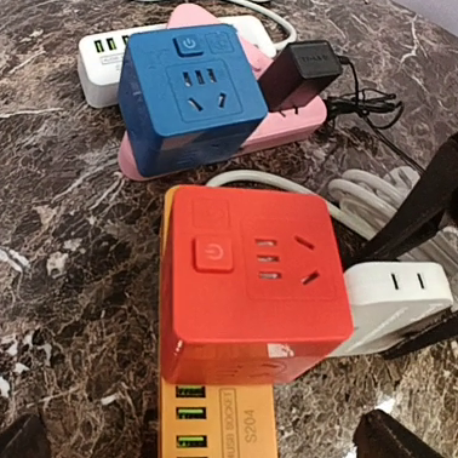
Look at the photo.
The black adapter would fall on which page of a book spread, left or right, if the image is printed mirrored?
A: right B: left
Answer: B
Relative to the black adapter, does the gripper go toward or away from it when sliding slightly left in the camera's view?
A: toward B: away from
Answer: B
